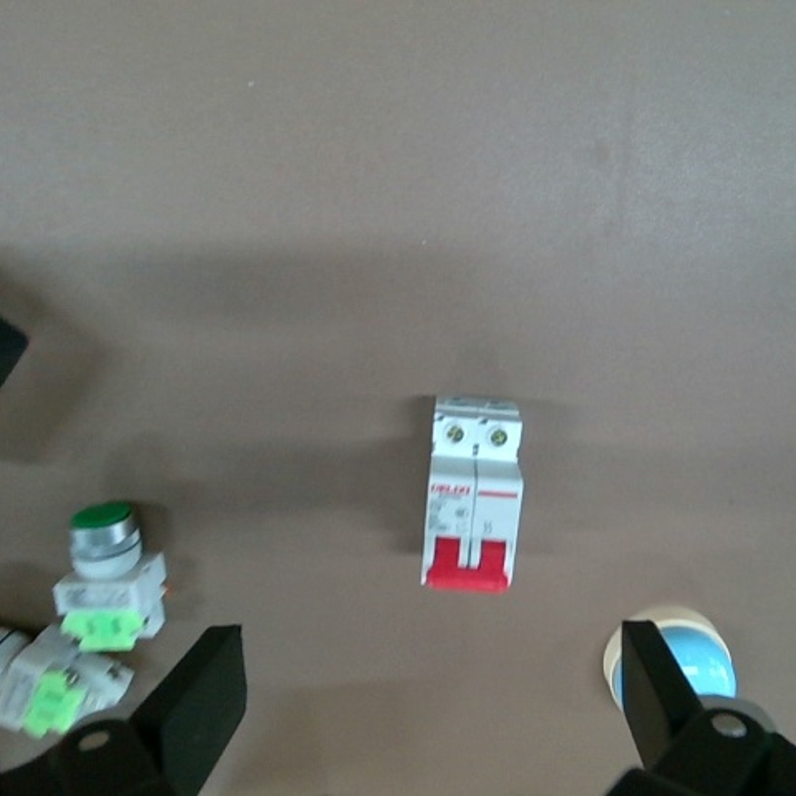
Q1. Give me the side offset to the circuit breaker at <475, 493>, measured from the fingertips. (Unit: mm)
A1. Right: 12 mm

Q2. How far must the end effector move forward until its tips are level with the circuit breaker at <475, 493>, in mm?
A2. About 83 mm

